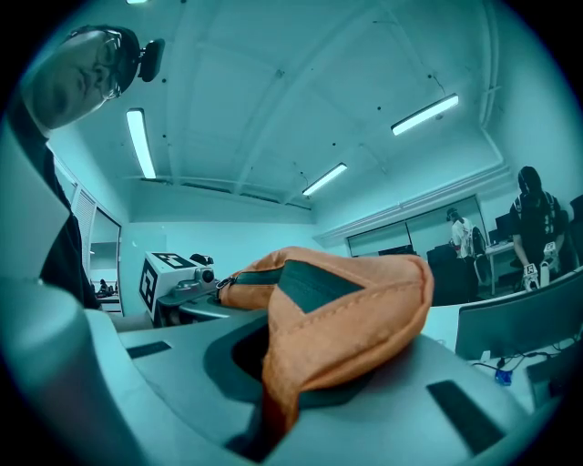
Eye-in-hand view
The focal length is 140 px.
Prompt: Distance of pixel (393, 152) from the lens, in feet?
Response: About 8.2 ft.

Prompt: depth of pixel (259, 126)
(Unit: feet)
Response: About 6.1 ft.

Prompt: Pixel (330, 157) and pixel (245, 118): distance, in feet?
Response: About 6.3 ft.

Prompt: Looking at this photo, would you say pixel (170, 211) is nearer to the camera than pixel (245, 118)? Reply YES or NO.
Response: NO.

